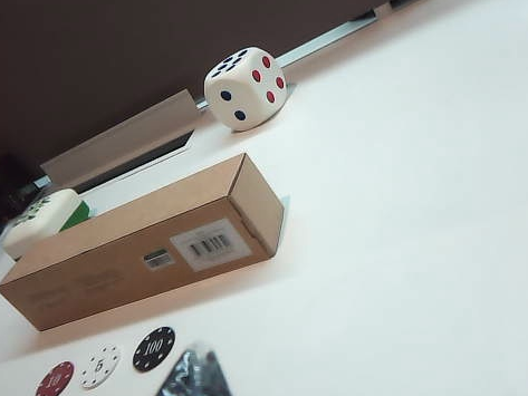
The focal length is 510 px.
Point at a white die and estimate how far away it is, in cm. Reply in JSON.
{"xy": [246, 89], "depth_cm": 62.8}
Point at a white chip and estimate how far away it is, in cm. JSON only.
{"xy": [103, 365], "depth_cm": 41.5}
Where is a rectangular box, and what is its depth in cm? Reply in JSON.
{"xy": [141, 250], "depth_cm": 43.4}
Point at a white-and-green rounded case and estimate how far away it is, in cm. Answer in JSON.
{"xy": [45, 219], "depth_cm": 66.1}
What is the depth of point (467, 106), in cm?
42.1
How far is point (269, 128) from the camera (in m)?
0.63
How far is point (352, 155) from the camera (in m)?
0.46
